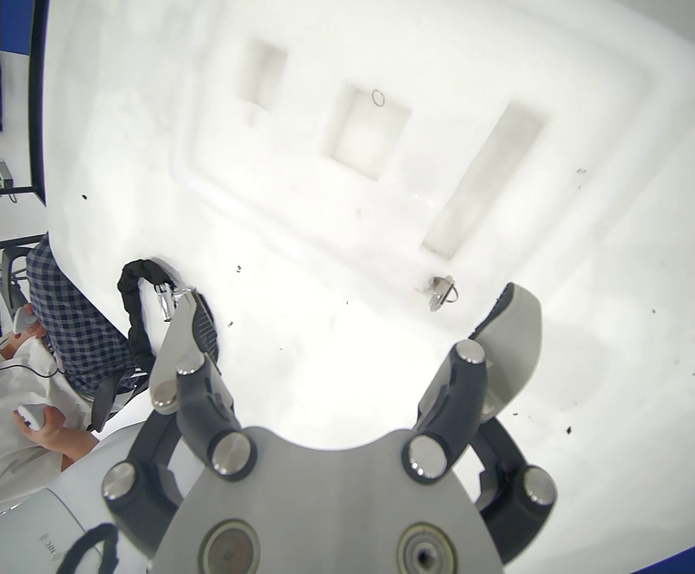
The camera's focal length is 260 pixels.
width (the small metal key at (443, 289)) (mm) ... 17
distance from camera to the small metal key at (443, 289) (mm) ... 173
